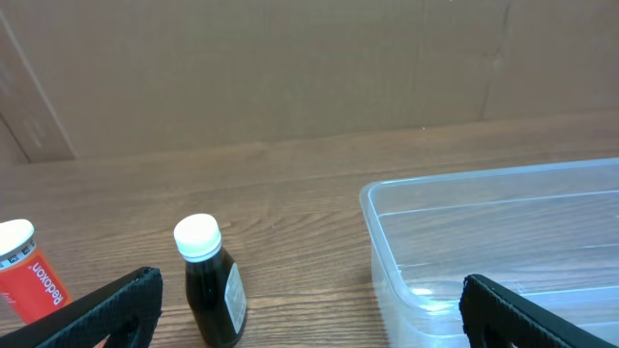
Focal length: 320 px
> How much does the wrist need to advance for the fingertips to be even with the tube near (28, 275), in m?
0.072 m
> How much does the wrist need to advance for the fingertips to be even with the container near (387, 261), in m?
0.082 m
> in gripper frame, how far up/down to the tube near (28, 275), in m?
down by 0.067 m
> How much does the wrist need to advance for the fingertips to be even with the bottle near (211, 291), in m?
0.094 m
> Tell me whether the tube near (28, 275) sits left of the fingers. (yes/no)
yes
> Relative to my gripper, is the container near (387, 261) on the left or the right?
right
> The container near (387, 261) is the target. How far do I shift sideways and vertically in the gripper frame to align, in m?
right by 0.048 m; down by 0.063 m
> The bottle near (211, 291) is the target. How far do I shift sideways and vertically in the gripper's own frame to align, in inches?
left by 2.8 in; down by 4.0 in
